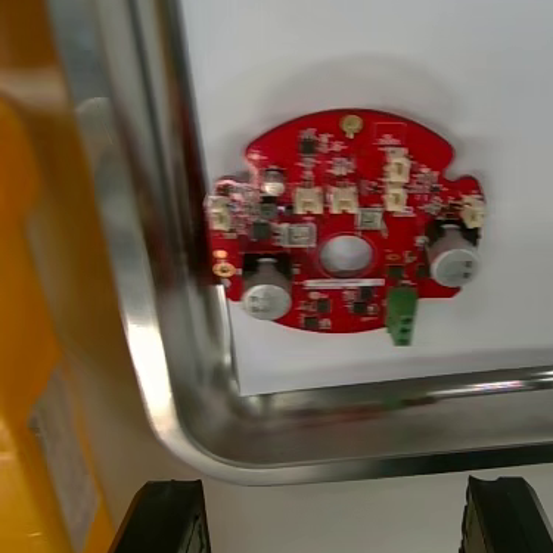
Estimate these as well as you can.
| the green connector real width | 1.0 cm |
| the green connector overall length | 2.1 cm |
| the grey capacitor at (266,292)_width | 1.5 cm |
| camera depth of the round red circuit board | 18.4 cm |
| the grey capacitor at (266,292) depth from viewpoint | 18.8 cm |
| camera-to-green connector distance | 20.6 cm |
